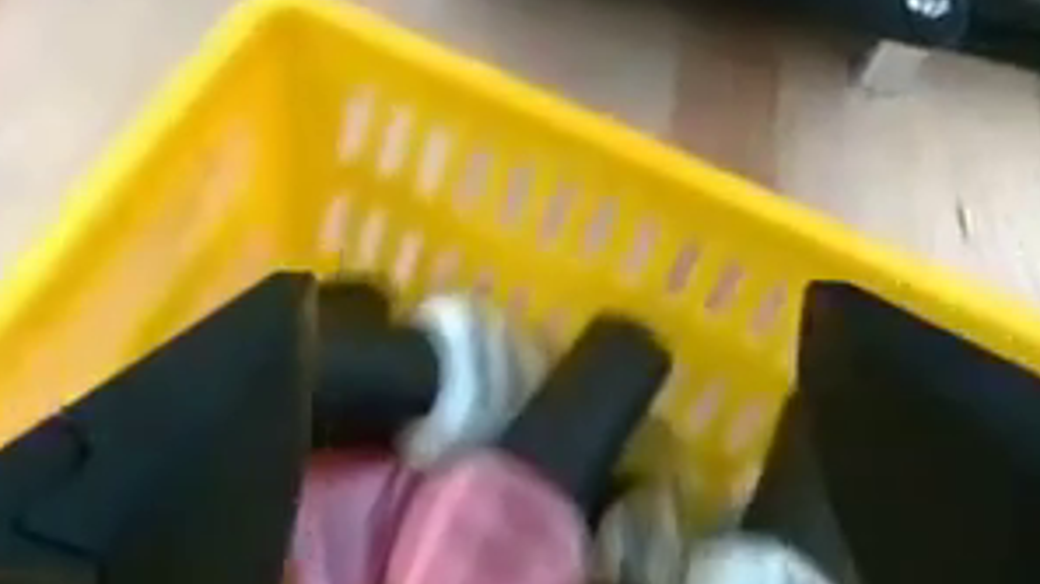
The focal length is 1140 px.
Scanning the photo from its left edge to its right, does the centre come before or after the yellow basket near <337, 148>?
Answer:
after
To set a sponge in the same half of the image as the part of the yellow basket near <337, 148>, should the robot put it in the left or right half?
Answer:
left
